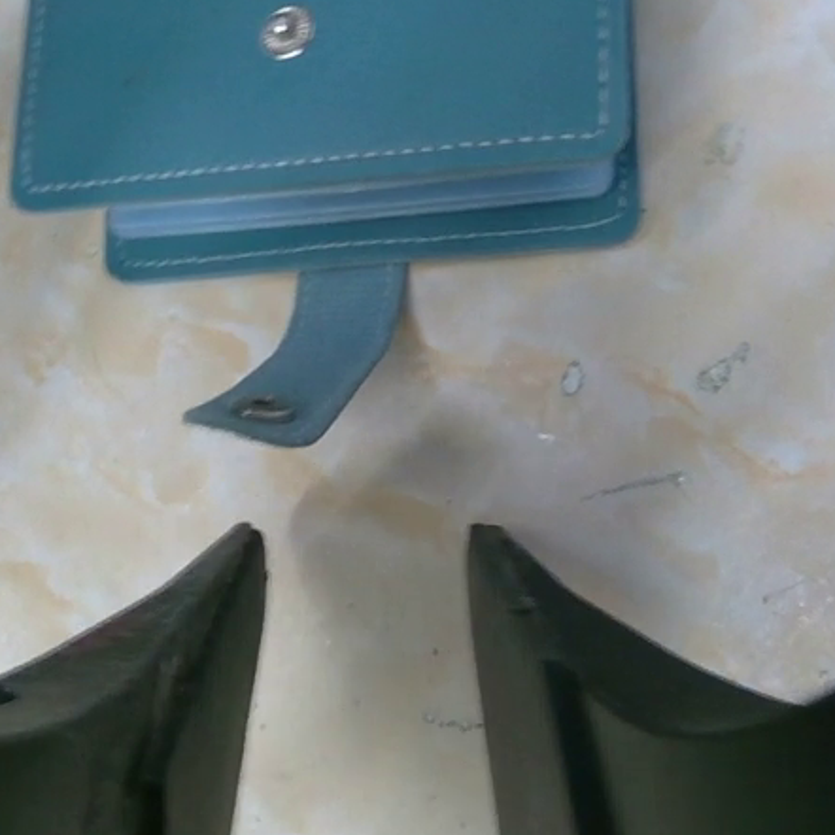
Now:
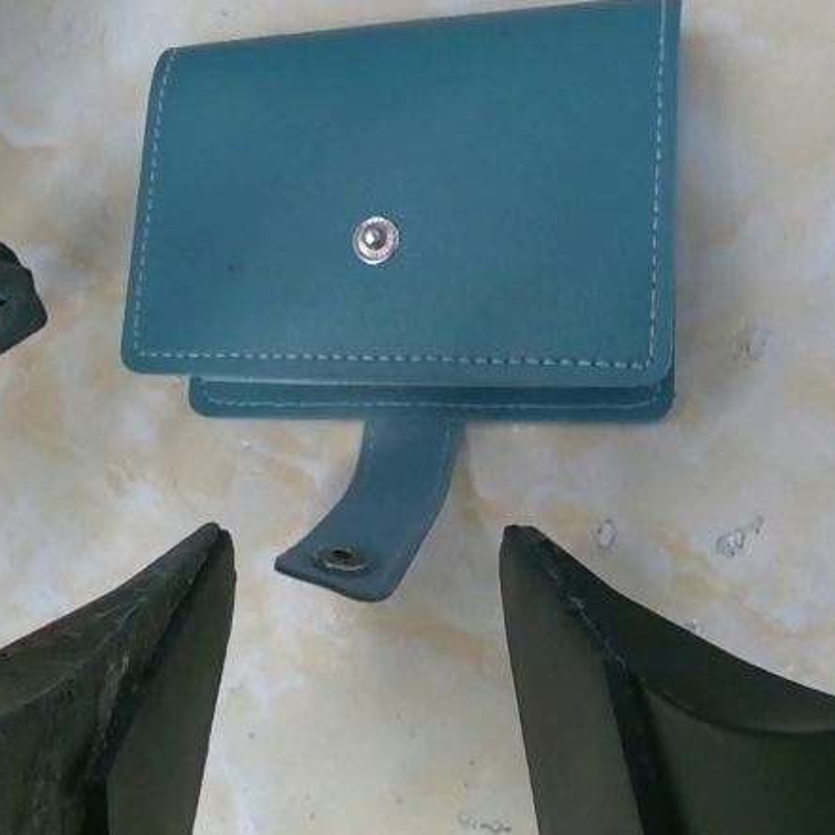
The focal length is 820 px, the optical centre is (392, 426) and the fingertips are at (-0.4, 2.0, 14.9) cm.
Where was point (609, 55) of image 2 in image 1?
out of view
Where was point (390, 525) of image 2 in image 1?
[323, 375]
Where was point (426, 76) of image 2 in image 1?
out of view
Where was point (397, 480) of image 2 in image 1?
[333, 331]
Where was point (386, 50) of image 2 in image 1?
out of view
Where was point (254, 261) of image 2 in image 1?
[153, 72]
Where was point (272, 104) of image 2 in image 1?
out of view
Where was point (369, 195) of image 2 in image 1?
out of view
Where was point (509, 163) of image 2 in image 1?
out of view
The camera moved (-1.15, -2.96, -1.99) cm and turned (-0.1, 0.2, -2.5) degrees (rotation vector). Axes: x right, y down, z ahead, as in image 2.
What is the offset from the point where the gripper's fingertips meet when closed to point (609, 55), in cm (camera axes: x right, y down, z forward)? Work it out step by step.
Match in image 1: out of view, so can't triangulate
Depth by eye ~ 14.1 cm
Right of the camera = (x - centre x) * depth / focal length = (609 - 392) * 14.1 / 820 = 3.7 cm
Down from the camera = (y - centre y) * depth / focal length = (55 - 426) * 14.1 / 820 = -6.4 cm
Offset = (right, down, depth) - fingertips = (3.7, -6.4, 14.1) - (-0.4, 2.0, 14.9) = (4.1, -8.4, -0.8) cm
Between the fingers? no
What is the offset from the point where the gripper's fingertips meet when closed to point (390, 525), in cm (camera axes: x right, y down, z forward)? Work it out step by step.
Match in image 1: (323, 375)
Lens distortion: small
With the camera's turn undone = (323, 375) rotated by (0.1, -0.2, 2.5) degrees = (322, 371)
Shift in y = 371 - 525 = -154 px
Pixels from centre = 371 - 426 = -55 px
Depth = (focal length * move down - pixels from centre * move ahead) / shift = (820 * (-2.96) - (-55) * (-1.99)) / (-154) = (-2427.2 - 109.45) / (-154) = -2536.65 / (-154) = 16.5 cm
Right of the camera = (x - centre x) * depth / focal length = (390 - 392) * 16.5 / 820 = 0.0 cm
Down from the camera = (y - centre y) * depth / focal length = (525 - 426) * 16.5 / 820 = 2.0 cm
Offset = (right, down, depth) - fingertips = (0.0, 2.0, 16.5) - (-0.4, 2.0, 14.9) = (0.4, 0.0, 1.6) cm
Between the fingers? maybe
